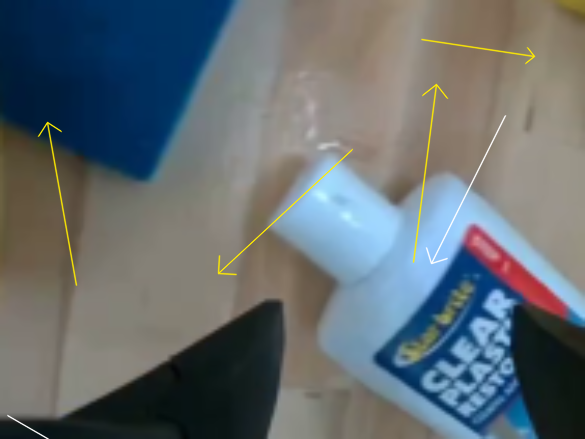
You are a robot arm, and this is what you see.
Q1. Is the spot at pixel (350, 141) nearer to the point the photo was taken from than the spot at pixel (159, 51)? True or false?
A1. False

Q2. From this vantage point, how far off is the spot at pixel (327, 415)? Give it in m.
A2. ~0.163 m

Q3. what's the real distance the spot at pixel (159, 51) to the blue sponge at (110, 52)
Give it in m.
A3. ~0.011 m

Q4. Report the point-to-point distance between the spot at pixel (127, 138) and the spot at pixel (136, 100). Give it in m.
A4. ~0.010 m

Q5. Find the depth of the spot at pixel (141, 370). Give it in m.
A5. ~0.148 m

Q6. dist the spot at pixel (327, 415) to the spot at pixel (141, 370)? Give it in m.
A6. ~0.061 m

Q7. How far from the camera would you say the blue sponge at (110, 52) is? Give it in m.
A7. ~0.126 m

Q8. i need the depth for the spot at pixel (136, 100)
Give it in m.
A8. ~0.129 m

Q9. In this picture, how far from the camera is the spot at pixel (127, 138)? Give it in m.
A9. ~0.130 m

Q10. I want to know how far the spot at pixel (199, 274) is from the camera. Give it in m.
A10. ~0.149 m

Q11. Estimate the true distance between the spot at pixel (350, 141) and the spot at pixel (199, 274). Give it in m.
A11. ~0.061 m

